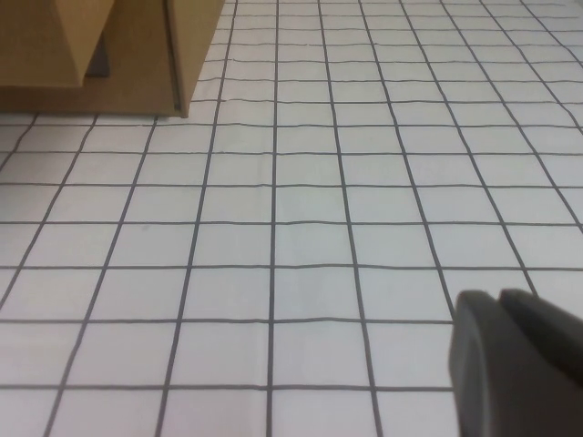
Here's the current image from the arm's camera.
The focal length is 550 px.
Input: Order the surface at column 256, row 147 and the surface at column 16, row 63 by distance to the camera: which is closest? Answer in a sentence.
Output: I'd say the surface at column 16, row 63.
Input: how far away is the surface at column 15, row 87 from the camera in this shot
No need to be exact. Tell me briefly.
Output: Roughly 43 centimetres from the viewpoint.
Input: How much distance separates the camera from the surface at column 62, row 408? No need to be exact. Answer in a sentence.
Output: That's 25 centimetres.
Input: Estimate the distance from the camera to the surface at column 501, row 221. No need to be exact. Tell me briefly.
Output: About 35 centimetres from the camera.
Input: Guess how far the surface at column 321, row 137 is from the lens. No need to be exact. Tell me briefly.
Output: About 43 centimetres.
